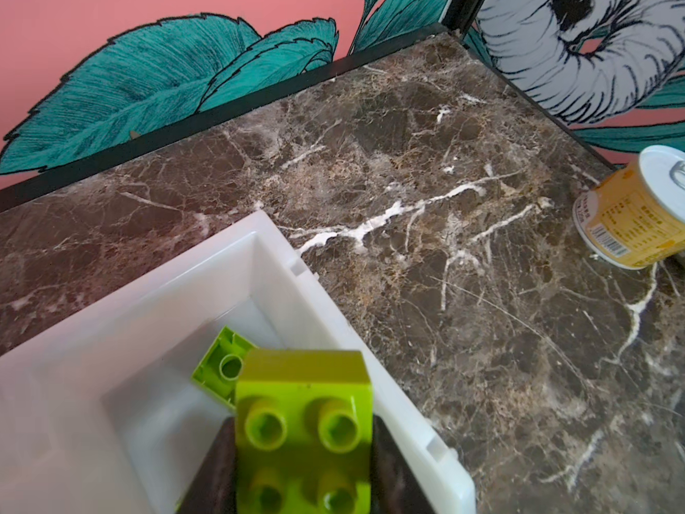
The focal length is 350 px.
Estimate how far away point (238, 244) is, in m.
0.167
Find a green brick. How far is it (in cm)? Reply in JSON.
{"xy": [303, 479], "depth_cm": 7.6}
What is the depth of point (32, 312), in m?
0.209
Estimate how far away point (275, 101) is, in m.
0.329
